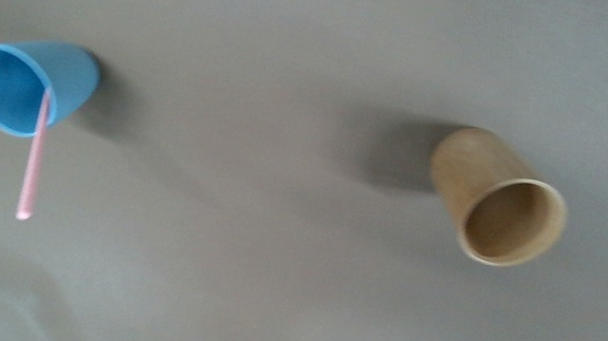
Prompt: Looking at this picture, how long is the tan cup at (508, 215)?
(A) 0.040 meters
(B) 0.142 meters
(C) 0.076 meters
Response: (B) 0.142 meters

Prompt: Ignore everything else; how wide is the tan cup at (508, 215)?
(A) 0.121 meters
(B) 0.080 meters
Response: (B) 0.080 meters

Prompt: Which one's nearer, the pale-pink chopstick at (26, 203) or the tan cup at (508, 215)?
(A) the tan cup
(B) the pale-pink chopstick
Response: (B) the pale-pink chopstick

